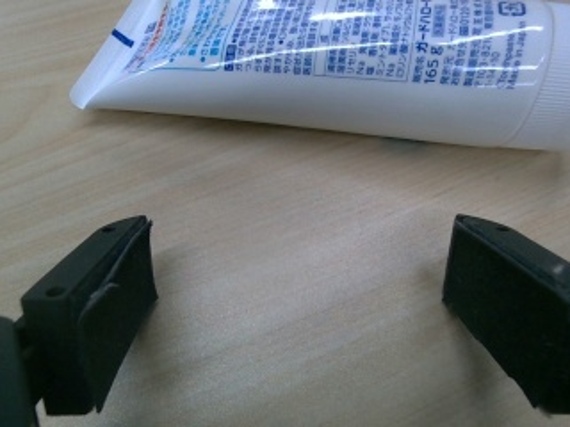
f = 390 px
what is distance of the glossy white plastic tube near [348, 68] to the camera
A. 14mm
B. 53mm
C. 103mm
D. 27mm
C
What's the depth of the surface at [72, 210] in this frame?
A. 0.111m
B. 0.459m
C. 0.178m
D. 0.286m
A
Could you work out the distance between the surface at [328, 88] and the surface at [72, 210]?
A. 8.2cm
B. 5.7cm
A
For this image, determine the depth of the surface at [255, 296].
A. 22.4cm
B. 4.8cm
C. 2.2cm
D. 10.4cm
D
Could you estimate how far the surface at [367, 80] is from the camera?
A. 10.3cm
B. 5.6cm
A
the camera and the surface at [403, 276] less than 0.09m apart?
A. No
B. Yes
A
